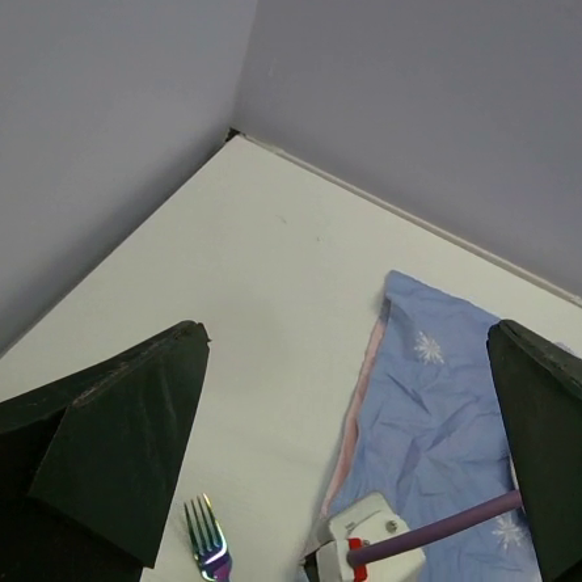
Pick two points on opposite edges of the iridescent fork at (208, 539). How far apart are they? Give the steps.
Real size ≈ 2.3 cm
Endpoints: (192, 544), (223, 535)
Size in pixels = sqrt((223 - 192)^2 + (544 - 535)^2) = 32 px
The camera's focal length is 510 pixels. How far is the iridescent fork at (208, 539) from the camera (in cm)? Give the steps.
Depth = focal length * real size / size in pixels = 510 * 2.3 / 32 = 36.7 cm
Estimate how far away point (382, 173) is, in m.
0.785
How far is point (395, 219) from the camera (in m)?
0.776
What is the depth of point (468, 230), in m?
0.811
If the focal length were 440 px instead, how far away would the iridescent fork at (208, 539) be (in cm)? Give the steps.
Depth = focal length * real size / size in pixels = 440 * 2.3 / 32 = 31.6 cm
